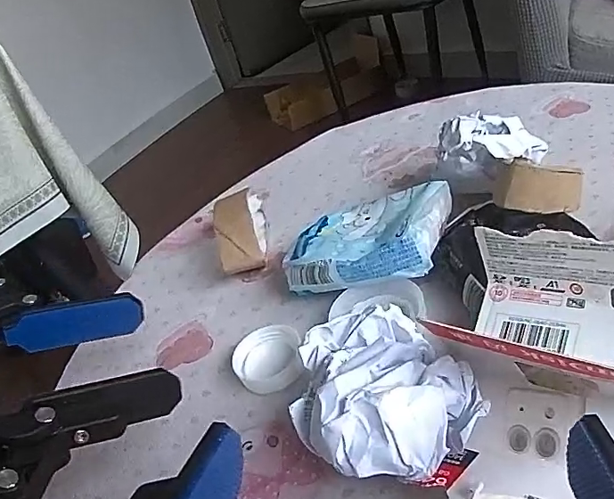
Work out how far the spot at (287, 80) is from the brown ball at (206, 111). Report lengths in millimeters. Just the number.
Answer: not in frame
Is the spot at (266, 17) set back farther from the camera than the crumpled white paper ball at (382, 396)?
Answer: yes
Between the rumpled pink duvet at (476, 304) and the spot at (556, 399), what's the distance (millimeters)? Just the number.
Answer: not in this picture
